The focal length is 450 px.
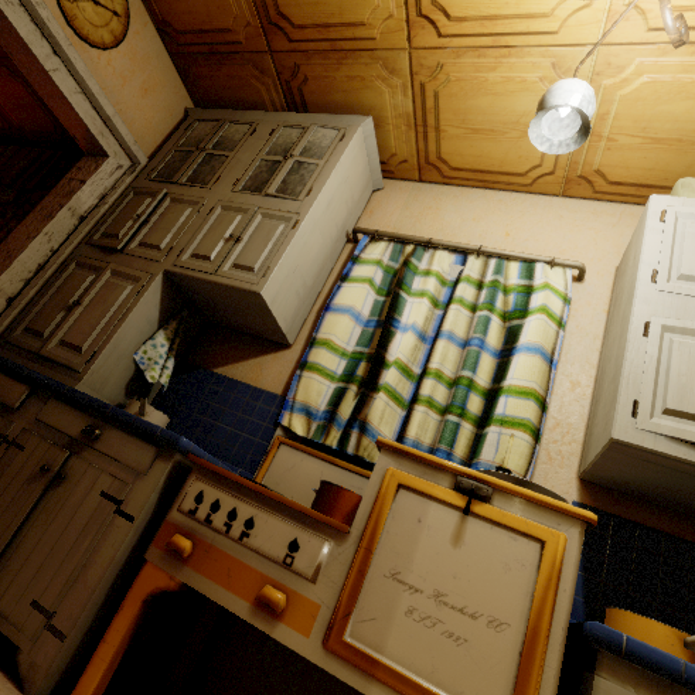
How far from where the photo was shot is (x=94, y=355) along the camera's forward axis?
2.07 meters

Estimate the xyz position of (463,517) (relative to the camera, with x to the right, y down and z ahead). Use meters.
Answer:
(0.32, 0.47, 1.32)

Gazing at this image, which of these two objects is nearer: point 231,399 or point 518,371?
point 518,371

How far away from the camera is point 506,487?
1324 millimetres

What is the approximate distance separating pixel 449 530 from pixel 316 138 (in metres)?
2.19

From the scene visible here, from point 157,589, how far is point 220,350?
1404 mm

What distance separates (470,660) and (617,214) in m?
2.32

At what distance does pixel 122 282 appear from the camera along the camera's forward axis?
2.28m

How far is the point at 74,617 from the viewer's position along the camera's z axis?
1358 mm

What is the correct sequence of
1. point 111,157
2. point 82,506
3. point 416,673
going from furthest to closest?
point 111,157 → point 82,506 → point 416,673

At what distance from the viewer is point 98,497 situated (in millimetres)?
1532

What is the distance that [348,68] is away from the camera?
8.00 feet

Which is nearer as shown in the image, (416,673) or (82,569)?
(416,673)

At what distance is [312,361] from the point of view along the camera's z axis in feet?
7.61

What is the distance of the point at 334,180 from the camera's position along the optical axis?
95.9 inches

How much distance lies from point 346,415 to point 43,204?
2130 mm

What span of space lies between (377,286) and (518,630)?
1.73 metres

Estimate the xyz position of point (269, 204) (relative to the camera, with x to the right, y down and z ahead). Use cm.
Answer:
(-42, -77, 237)

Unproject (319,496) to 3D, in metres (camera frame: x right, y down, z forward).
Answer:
(-0.12, 0.57, 1.76)

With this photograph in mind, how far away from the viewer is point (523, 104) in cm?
227

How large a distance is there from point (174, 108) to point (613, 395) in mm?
3062

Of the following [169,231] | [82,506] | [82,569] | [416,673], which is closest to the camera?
[416,673]

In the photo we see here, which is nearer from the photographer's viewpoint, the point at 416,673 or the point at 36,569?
the point at 416,673
